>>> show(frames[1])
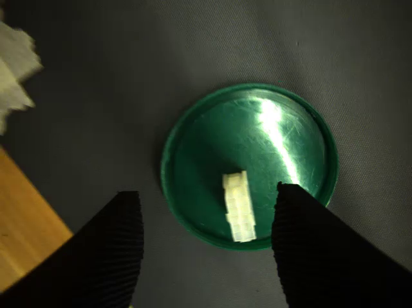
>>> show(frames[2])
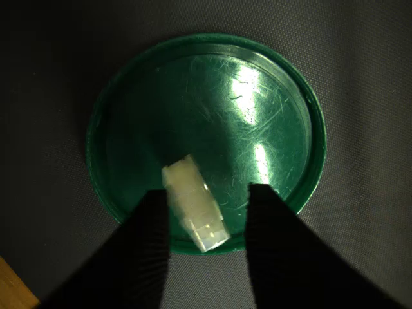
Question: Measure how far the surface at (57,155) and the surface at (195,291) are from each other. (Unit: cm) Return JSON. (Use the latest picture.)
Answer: {"result_cm": 8.7}

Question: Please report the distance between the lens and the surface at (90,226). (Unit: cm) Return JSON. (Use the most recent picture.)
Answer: {"result_cm": 17.1}

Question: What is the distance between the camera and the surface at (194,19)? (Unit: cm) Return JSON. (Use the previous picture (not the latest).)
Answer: {"result_cm": 20.2}

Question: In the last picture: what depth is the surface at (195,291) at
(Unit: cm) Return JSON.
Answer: {"result_cm": 18.2}

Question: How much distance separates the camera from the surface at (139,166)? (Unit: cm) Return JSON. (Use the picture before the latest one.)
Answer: {"result_cm": 22.9}

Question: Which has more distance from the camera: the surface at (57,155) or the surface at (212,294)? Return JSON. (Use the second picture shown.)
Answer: {"result": "surface at (212,294)"}

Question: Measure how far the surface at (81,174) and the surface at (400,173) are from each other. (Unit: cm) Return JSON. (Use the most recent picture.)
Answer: {"result_cm": 13.3}

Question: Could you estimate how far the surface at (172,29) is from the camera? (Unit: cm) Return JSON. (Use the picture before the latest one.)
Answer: {"result_cm": 20.4}

